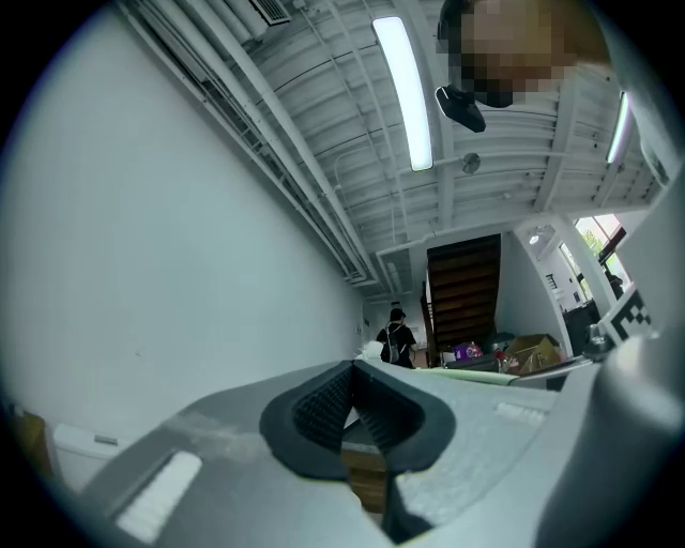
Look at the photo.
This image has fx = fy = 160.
Q1. Which is nearer in depth, the spot at (230, 321) or the spot at (348, 324)?
A1. The spot at (230, 321) is in front.

Q2. Can you tell how far the spot at (231, 270) is from the camera?
A2. Its depth is about 86 cm.

Q3. What's the z-distance of the spot at (308, 169) from the camera?
A3. Roughly 143 cm.

